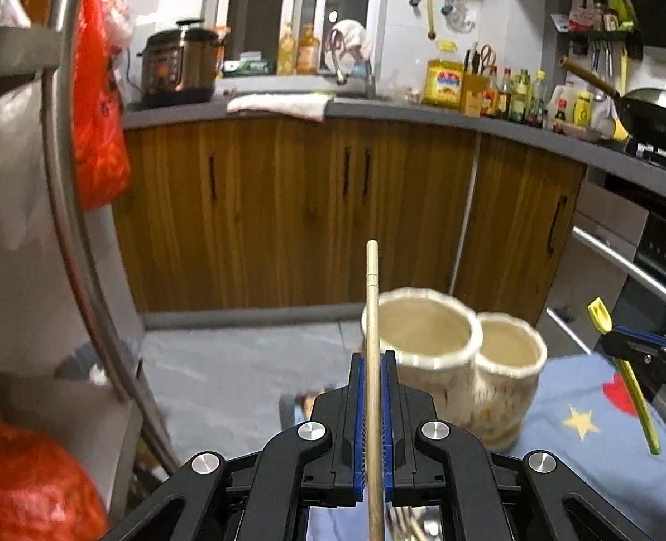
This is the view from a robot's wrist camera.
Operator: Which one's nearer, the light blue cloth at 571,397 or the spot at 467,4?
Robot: the light blue cloth at 571,397
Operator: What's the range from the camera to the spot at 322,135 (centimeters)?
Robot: approx. 95.5 cm
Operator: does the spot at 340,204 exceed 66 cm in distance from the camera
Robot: yes
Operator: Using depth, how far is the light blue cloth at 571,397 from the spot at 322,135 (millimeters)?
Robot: approx. 897 mm
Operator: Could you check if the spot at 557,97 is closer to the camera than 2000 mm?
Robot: yes
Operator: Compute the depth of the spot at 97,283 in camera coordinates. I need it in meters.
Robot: approx. 0.324 m
